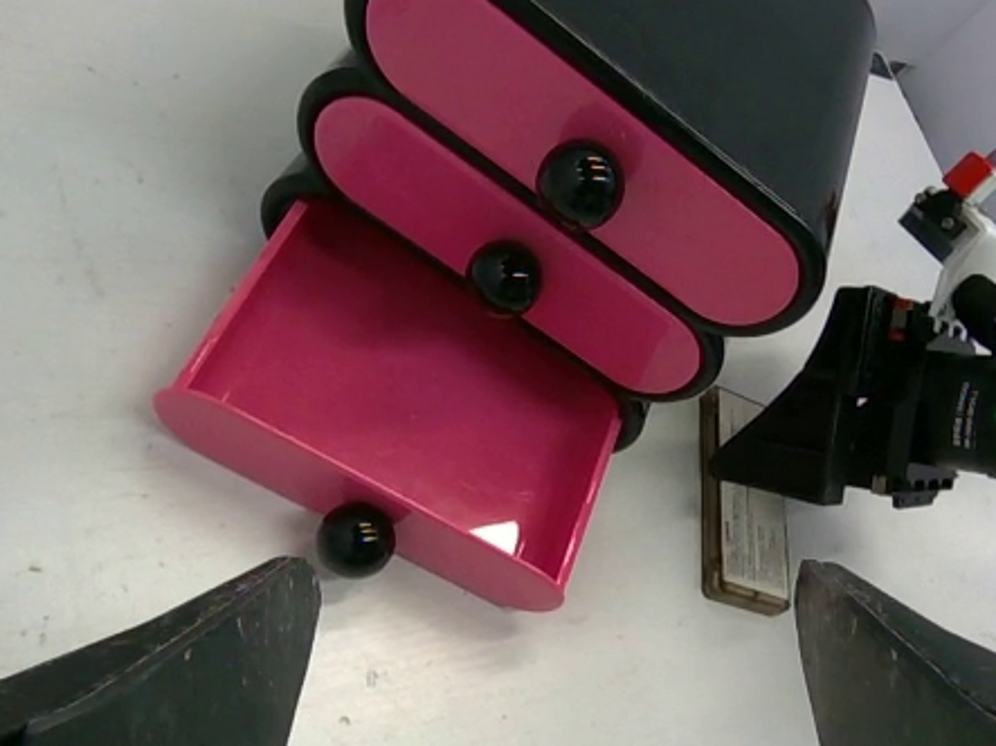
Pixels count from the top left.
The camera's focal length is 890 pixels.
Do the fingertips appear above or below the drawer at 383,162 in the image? below
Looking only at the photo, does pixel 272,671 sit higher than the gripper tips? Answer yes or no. no
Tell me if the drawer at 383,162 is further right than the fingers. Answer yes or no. no
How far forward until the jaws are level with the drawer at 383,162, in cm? about 22.3 cm
